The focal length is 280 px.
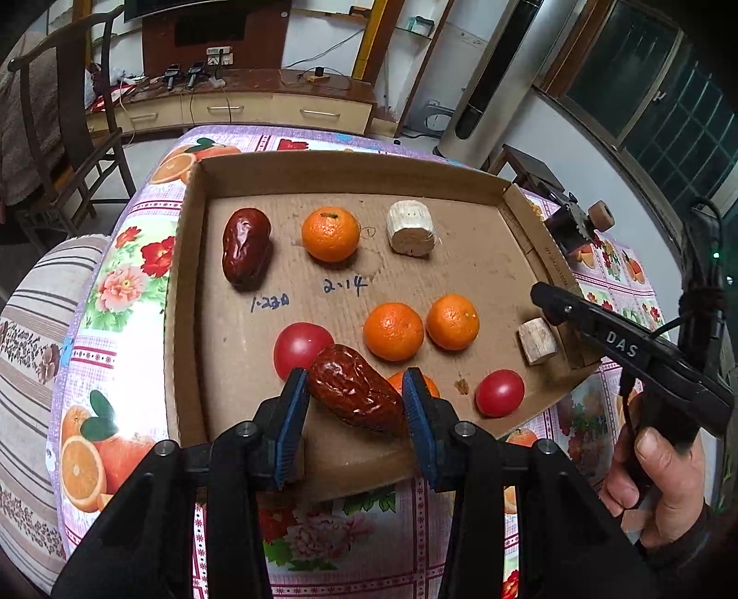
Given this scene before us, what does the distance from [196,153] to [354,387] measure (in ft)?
0.817

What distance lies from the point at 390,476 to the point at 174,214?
8.56 inches

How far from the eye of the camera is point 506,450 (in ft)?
0.218

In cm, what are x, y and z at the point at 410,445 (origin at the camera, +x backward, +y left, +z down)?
(-14.3, -3.2, 8.1)

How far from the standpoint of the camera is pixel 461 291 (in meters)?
0.202

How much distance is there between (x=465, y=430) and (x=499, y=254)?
213mm

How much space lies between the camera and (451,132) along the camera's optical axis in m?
1.611

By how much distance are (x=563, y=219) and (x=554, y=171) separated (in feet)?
5.052

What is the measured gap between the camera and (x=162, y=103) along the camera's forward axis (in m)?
1.093

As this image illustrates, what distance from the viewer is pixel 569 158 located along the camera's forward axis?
1.115 meters

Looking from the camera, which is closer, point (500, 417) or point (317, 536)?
point (317, 536)

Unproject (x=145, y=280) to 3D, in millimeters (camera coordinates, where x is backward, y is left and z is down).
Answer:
(-145, 133, -14)

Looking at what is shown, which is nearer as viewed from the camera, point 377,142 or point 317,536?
point 317,536

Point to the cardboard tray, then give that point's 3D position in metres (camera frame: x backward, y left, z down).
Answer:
(461, 272), at (-0.211, -0.085, -0.023)

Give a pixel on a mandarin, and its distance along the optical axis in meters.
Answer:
(331, 234), 0.162 meters

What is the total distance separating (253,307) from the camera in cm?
15.8

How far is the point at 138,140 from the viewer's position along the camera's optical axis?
4.164 feet

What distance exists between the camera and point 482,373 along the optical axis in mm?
176

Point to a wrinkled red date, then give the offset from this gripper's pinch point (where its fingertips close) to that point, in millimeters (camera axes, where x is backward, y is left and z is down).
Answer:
(355,392), offset (27, -1, -1)

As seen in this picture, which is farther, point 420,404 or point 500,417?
point 500,417
